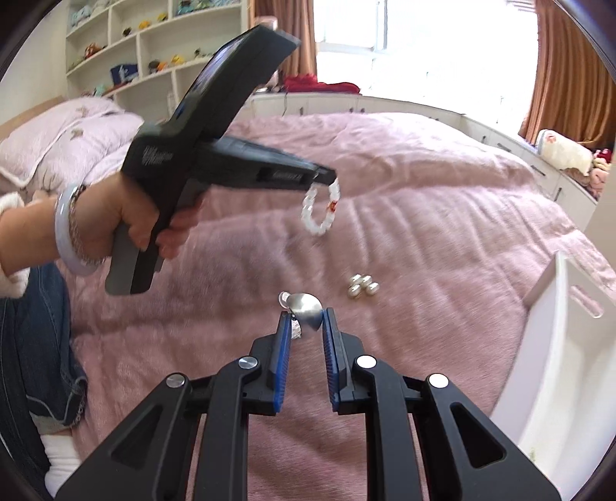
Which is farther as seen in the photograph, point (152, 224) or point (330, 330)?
point (152, 224)

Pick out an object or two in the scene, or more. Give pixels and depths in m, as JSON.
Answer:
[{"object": "silver earring", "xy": [305, 304], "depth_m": 0.120}]

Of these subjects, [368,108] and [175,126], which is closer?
[175,126]

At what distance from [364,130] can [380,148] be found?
347 mm

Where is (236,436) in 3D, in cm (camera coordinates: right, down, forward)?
(-1.8, 4.5, 4.4)

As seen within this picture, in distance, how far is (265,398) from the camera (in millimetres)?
63

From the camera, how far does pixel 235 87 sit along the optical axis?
9.7 centimetres

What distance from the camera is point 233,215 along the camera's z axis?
34.1 centimetres

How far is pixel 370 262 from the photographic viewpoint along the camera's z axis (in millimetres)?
277

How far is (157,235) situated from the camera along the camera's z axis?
142 millimetres

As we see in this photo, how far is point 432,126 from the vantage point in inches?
32.60

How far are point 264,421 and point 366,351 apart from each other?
0.117 metres

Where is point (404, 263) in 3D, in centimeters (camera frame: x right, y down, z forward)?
(11.8, 0.9, 27.3)

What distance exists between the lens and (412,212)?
33.0 cm

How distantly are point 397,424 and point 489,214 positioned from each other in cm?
43.8

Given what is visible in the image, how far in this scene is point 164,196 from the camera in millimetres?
123

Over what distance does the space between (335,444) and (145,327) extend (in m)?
0.239

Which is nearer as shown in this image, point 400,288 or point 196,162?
point 196,162
